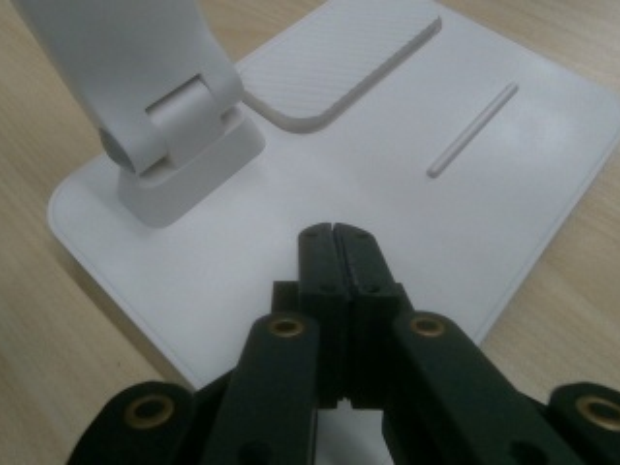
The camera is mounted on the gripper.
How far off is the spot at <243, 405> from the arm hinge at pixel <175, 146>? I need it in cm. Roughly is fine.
8
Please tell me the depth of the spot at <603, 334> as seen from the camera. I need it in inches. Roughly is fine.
5
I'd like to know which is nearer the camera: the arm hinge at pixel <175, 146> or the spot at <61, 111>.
arm hinge at pixel <175, 146>
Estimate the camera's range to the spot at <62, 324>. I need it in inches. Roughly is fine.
5
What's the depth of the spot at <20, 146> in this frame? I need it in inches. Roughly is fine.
6
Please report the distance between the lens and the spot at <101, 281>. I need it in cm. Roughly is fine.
11
